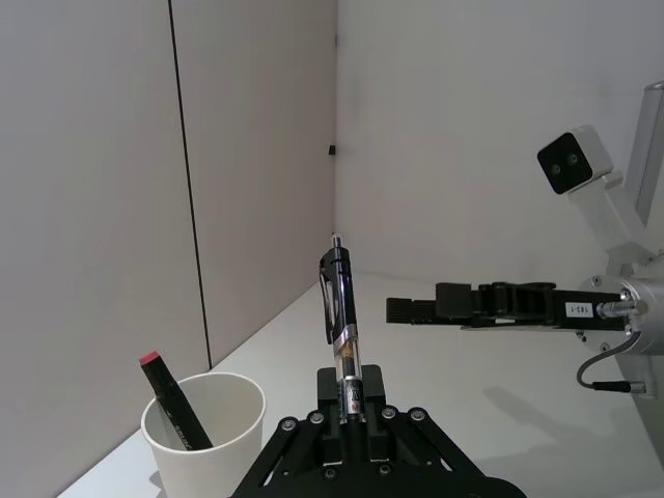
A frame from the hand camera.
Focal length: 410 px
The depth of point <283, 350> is 0.601 metres.
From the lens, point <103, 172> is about 0.371 metres away.
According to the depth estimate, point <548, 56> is 0.642 metres from the camera.
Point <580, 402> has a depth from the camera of 0.512 metres.
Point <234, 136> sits 0.543 metres from the camera.
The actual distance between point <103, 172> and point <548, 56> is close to 0.657 metres.
